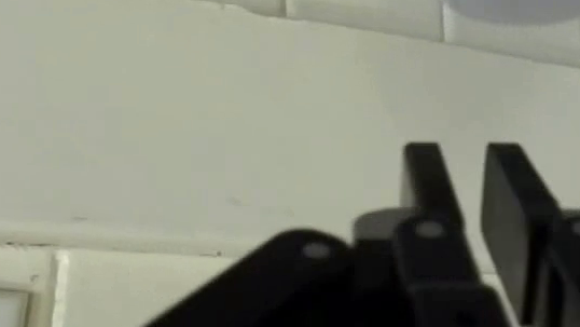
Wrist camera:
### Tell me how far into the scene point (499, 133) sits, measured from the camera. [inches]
13.9 in.

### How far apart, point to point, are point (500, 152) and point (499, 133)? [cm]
It comes to 20.2 cm.

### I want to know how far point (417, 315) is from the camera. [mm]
Its depth is about 98 mm.

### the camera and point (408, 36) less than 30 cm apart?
No

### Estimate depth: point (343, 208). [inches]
The camera is 12.5 in from point (343, 208).

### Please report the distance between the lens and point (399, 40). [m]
Its depth is about 0.346 m.

